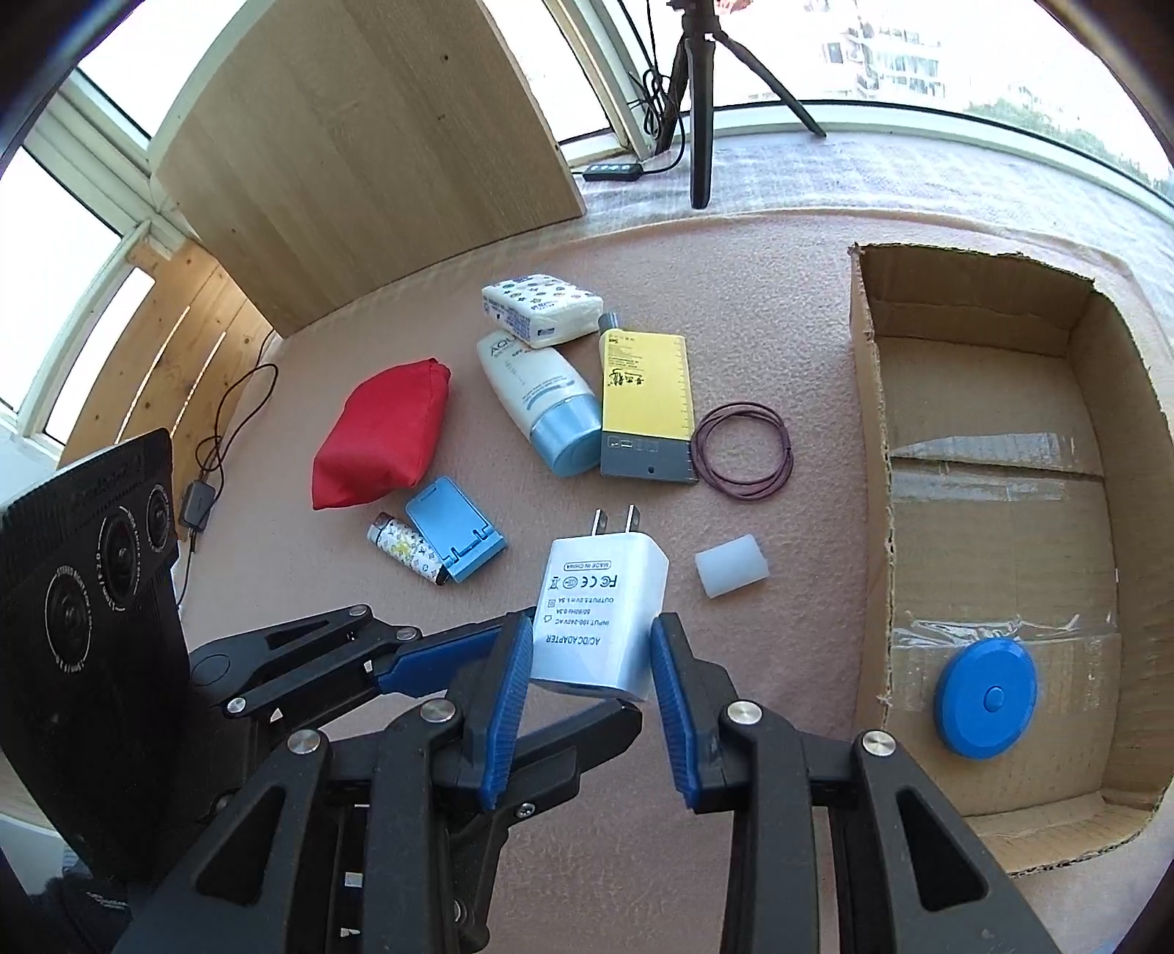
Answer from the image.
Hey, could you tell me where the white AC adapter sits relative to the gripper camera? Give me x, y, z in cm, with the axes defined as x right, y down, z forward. 0.3, 3.0, 11.4
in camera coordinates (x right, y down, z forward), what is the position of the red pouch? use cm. -13.0, -4.6, 26.3
